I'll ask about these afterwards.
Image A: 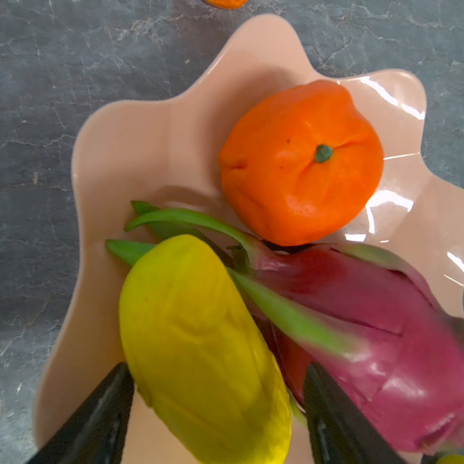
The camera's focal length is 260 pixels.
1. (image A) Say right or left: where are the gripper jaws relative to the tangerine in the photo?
left
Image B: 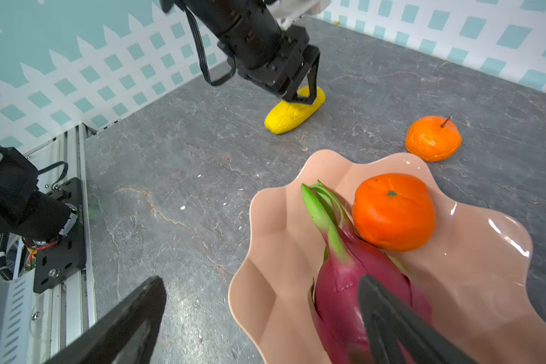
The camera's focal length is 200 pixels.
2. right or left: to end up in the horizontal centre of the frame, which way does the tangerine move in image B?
left
